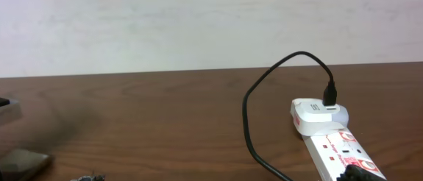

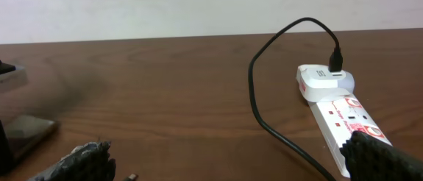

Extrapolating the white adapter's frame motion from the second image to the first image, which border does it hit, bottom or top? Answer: Bottom
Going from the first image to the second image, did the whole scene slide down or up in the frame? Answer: Up
